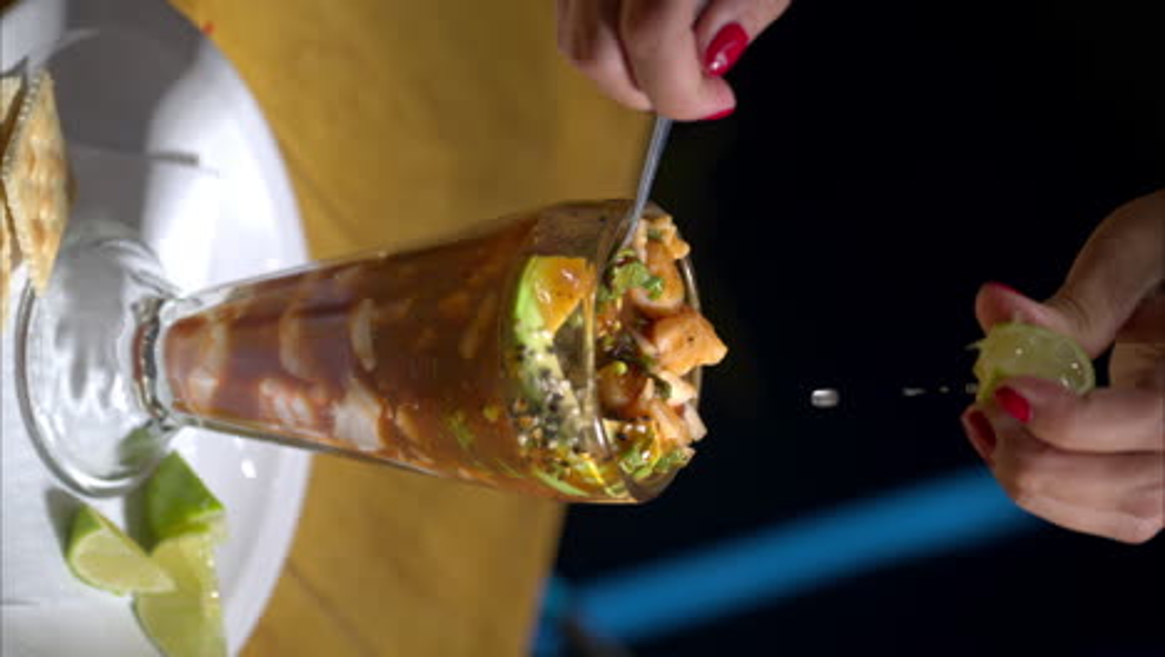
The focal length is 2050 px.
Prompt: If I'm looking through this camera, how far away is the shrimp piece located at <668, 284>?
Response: About 52.7 cm.

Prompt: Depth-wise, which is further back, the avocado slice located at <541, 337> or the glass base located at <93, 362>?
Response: The glass base.

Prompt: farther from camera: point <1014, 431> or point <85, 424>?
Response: Point <85, 424>.

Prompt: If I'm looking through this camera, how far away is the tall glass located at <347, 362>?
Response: About 54.0 cm.

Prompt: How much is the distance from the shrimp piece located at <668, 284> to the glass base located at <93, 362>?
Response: About 17.7 cm.

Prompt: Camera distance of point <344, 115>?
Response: About 77.6 cm.

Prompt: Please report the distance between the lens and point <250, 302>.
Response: About 58.2 cm.

